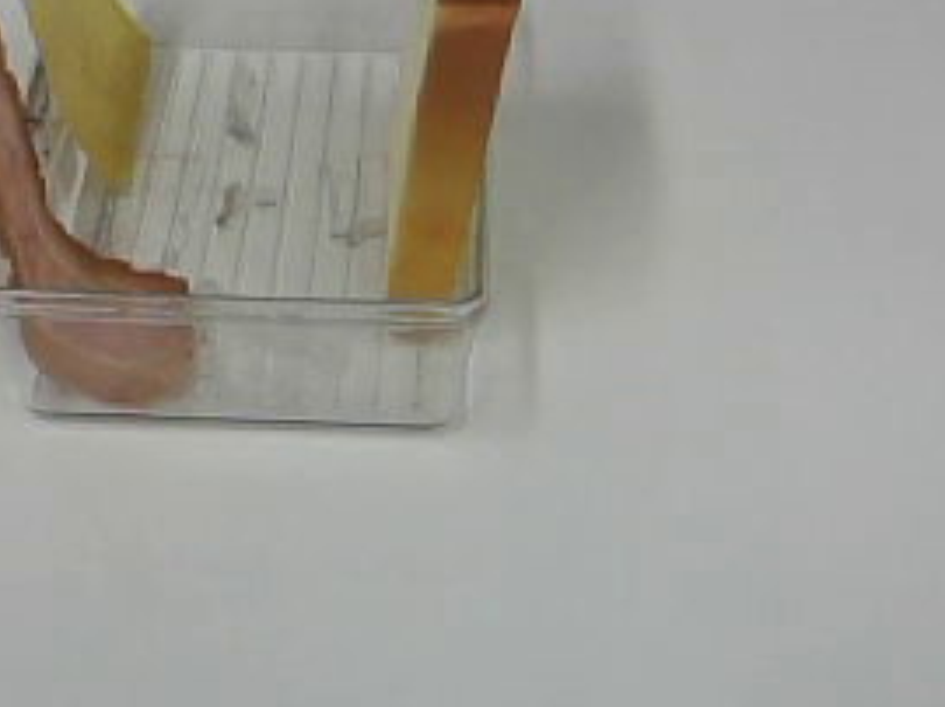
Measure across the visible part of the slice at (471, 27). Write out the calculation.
Physical span ≈ 2.0 cm
Edges: (425, 19), (508, 34)
Span in pixels = √((508 - 425)² + (34 - 19)²) = 84 px
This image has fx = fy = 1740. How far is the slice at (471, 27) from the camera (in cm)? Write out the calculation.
Distance = focal length · physical span / span in pixels = 1740 · 2.0 / 84 = 41.4 cm
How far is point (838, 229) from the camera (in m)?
0.524
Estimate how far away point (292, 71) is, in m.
0.578
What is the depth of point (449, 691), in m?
0.421
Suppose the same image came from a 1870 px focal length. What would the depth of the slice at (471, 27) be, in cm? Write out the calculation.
Distance = focal length · physical span / span in pixels = 1870 · 2.0 / 84 = 44.5 cm
